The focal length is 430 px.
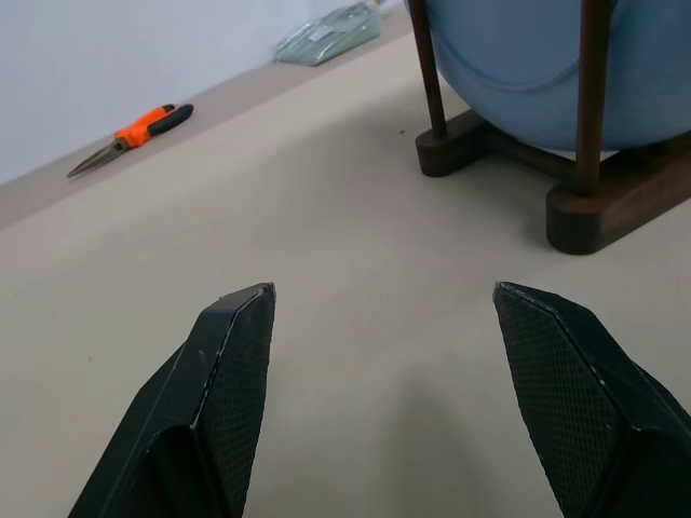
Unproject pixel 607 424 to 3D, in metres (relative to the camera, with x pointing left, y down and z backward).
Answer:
(-0.038, 0.023, -0.061)

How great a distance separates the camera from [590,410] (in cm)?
6.5

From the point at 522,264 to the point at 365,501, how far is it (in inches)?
4.07

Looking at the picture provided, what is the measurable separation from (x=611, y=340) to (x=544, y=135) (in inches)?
5.03

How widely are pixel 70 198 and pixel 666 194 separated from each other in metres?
0.453

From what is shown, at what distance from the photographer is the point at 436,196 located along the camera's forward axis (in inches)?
8.62

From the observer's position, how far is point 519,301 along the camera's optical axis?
0.089 meters

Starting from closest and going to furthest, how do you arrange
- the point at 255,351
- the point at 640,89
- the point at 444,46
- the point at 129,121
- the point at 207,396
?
the point at 207,396, the point at 255,351, the point at 640,89, the point at 444,46, the point at 129,121

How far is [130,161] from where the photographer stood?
0.442m

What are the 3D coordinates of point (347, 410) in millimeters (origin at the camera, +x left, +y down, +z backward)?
(-1, 43, -123)

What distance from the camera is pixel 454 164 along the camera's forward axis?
0.766ft

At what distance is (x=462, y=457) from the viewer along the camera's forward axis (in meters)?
0.101

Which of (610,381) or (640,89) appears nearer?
(610,381)

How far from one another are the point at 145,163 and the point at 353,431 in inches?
15.29

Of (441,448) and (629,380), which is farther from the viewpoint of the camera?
(441,448)

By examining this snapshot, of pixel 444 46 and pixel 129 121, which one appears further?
pixel 129 121

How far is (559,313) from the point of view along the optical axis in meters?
0.076

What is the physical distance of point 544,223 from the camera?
6.99 inches

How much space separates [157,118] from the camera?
0.513m

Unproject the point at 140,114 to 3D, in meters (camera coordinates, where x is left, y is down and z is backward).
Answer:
(0.278, -0.201, -0.576)

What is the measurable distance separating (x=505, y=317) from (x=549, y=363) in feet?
0.071

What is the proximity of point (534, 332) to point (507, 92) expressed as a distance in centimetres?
12.7

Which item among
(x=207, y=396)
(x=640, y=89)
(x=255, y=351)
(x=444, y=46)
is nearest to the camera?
(x=207, y=396)
